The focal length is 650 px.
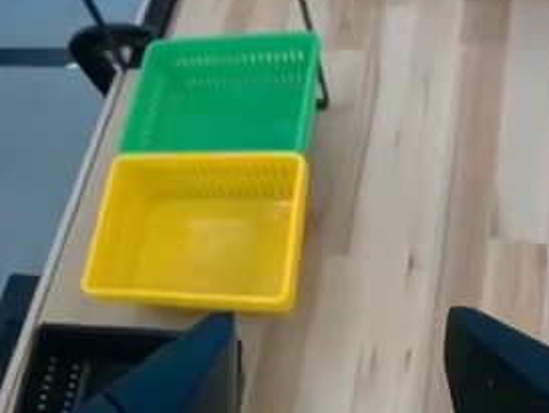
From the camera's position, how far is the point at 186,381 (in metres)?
0.077

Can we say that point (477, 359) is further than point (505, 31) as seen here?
No

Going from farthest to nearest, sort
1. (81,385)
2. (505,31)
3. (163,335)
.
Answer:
(505,31) > (81,385) > (163,335)

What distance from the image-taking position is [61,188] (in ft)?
5.968

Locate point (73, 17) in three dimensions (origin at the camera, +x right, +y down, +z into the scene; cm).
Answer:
(-65.3, -61.4, 213.6)

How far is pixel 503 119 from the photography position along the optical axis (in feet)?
1.860

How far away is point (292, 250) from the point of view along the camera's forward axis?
0.447 meters

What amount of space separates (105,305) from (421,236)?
274mm

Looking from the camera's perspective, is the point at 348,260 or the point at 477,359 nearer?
the point at 477,359

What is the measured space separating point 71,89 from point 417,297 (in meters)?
1.695

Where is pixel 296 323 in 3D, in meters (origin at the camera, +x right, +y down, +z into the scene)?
(0.018, 0.096, 0.536)

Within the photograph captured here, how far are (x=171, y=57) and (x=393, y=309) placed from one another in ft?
0.927

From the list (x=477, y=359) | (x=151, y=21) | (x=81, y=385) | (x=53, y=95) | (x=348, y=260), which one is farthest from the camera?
(x=53, y=95)

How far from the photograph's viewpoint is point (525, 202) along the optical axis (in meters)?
0.528

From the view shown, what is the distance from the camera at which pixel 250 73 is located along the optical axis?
1.862 ft

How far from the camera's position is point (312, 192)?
1.931 feet

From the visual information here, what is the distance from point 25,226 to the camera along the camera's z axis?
1797 millimetres

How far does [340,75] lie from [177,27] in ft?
0.672

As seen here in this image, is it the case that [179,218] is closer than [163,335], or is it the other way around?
[163,335]

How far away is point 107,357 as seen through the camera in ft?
1.614

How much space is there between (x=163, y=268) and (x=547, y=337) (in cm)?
30.4

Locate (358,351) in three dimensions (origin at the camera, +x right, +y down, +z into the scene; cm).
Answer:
(6.7, 11.5, 51.2)

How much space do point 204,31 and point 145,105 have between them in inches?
7.71
